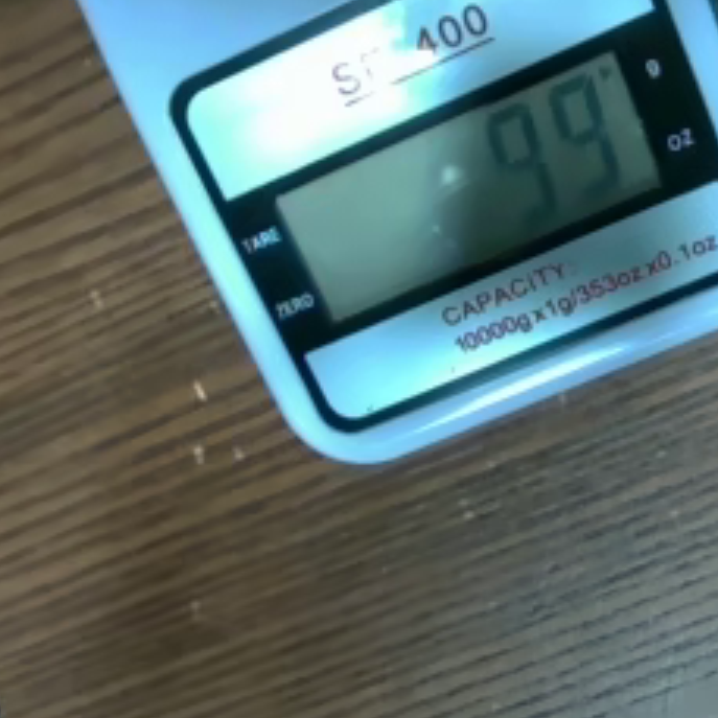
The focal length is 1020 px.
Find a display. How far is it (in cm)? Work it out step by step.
Pixel: (534, 158)
Edge pixels: (306, 260), (640, 117)
Size in the image = sqrt((640 - 306)^2 + (260 - 117)^2) = 363 px
Actual size ≈ 5.1 cm
Depth = focal length * actual size / size in the image = 1020 * 5.1 / 363 = 14.3 cm
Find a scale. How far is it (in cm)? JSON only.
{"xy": [597, 42], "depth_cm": 13.8}
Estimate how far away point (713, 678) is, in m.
0.171
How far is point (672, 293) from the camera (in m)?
0.146
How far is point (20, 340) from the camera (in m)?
0.170
